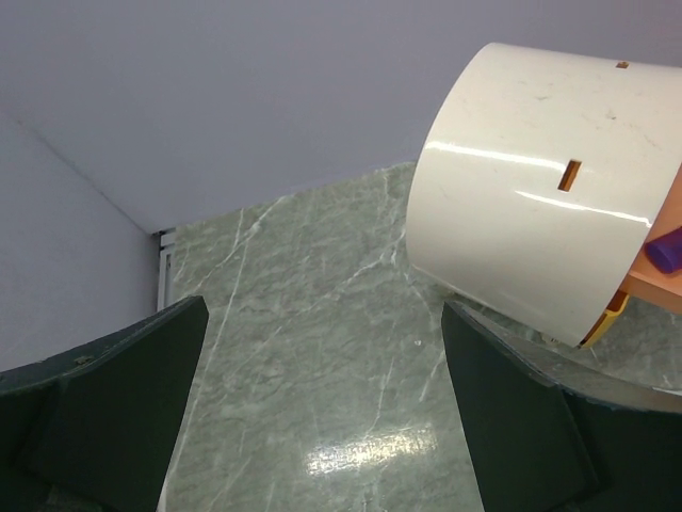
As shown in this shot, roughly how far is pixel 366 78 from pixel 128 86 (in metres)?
0.275

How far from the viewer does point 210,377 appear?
0.534 meters

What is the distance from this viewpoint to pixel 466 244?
0.338 metres

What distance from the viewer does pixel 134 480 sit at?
0.328ft

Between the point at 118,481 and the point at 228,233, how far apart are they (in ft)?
1.853

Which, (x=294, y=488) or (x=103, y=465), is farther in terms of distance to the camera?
(x=294, y=488)

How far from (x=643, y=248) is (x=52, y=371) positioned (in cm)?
36.5

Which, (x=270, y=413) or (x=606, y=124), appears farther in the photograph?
(x=270, y=413)

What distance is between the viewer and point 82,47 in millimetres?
425

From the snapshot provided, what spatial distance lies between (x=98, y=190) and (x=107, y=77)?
0.626 feet

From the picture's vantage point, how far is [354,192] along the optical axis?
2.037 ft

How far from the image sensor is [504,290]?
0.347 m

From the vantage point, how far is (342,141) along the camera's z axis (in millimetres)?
583

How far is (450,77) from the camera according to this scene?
1.711ft

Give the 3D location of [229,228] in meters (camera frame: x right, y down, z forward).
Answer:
(-0.169, -0.046, 0.642)

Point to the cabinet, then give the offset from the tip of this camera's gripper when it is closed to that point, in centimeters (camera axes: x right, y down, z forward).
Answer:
(544, 192), offset (14.9, -6.4, 14.1)

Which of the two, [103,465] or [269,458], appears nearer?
[103,465]

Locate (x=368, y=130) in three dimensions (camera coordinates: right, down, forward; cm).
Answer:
(3.9, -17.6, 57.3)
